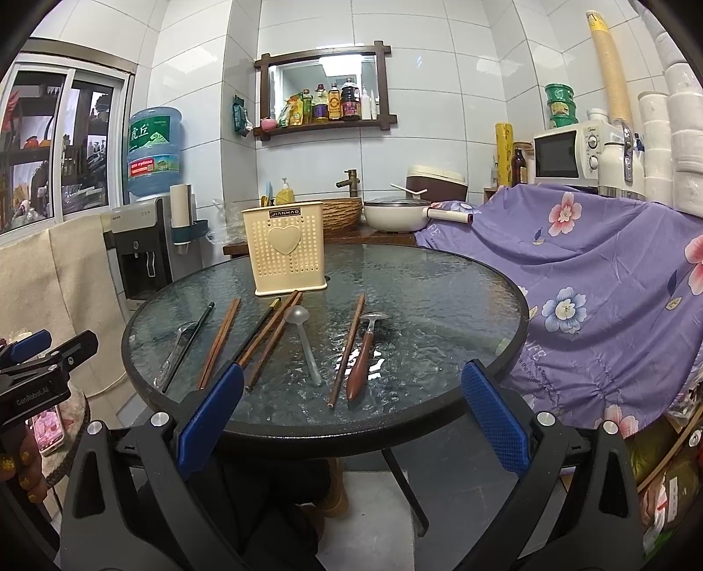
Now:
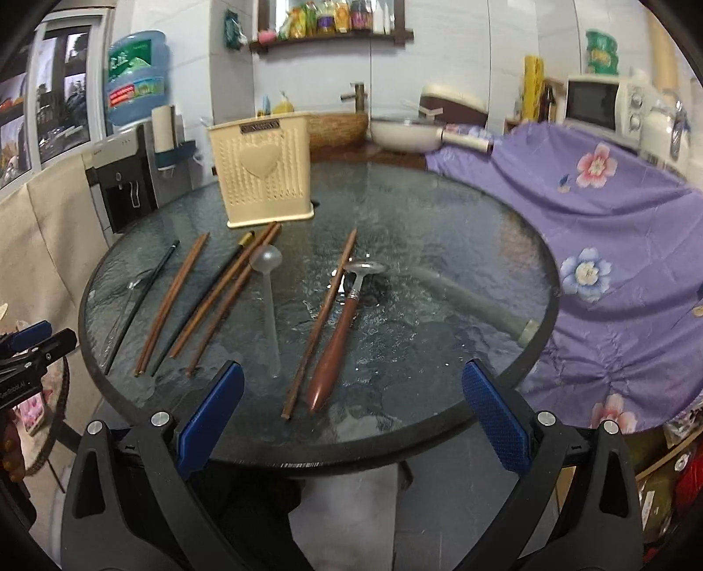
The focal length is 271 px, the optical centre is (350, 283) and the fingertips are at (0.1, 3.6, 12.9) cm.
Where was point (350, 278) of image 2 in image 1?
[364, 325]
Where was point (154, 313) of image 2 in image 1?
[205, 352]
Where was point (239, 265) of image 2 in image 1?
[274, 320]
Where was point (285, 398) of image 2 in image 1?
[328, 396]
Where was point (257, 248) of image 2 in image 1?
[286, 309]
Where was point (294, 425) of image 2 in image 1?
[337, 410]
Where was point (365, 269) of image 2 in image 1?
[375, 317]
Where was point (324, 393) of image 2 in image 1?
[356, 392]
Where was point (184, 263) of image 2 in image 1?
[224, 318]
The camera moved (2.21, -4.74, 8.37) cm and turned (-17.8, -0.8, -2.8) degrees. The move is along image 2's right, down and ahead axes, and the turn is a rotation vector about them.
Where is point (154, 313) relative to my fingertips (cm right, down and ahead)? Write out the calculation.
Match in image 1: (205, 352)
Lens distortion: too large to triangulate
Depth ≈ 22.3 cm
Right of the camera ≈ -20.1 cm
Down from the camera ≈ 3.1 cm
Offset = (right, down, depth) - fingertips = (-20.1, 3.1, 22.3) - (0.1, 3.6, 12.9) = (-20.2, -0.5, 9.4) cm
Between the fingers? no
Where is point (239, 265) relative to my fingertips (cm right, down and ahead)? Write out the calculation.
Match in image 1: (274, 320)
Lens distortion: too large to triangulate
Depth ≈ 27.9 cm
Right of the camera ≈ -12.2 cm
Down from the camera ≈ -2.0 cm
Offset = (right, down, depth) - fingertips = (-12.2, -2.0, 27.9) - (0.1, 3.6, 12.9) = (-12.3, -5.6, 15.0) cm
Between the fingers? no
